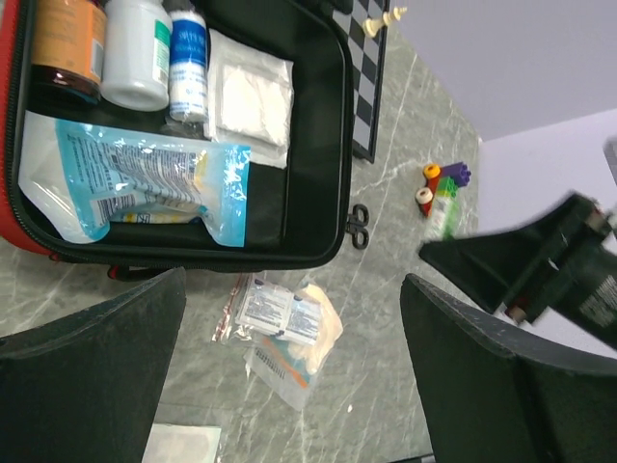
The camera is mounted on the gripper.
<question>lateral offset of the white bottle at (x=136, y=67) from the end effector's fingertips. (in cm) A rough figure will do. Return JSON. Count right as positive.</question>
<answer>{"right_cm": -11}</answer>
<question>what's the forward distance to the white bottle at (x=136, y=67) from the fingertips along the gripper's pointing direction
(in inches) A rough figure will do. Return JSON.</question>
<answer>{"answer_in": 7}</answer>
